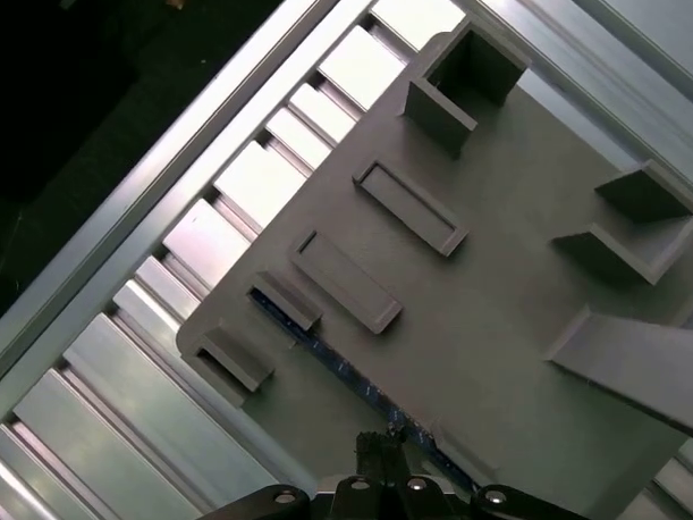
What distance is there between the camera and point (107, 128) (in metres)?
1.02

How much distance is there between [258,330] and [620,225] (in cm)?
18.1

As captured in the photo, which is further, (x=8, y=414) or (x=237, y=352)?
(x=8, y=414)

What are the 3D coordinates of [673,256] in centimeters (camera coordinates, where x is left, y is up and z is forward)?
(-12.7, 0.2, 17.2)

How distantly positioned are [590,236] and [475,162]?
6.4 cm

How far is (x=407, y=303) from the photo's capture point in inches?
8.53

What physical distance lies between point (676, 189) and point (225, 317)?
0.20 meters

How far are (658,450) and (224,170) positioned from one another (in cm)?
25.2

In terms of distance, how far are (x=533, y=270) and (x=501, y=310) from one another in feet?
0.08

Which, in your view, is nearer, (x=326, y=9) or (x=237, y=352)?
(x=237, y=352)

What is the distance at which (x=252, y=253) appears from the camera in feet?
0.73

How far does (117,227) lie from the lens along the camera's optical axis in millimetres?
232

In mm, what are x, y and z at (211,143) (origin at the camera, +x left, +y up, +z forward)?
(69, 60, 232)

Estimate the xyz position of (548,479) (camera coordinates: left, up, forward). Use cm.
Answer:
(-9.7, -10.5, 21.1)

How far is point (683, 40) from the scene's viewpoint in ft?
0.72

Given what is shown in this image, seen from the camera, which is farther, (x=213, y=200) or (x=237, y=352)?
(x=213, y=200)

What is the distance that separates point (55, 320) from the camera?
233 mm

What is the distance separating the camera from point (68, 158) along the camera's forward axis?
1.02 meters

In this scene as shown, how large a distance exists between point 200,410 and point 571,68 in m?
0.25

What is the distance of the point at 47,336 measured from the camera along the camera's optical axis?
0.764 feet

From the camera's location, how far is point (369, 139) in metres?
0.22
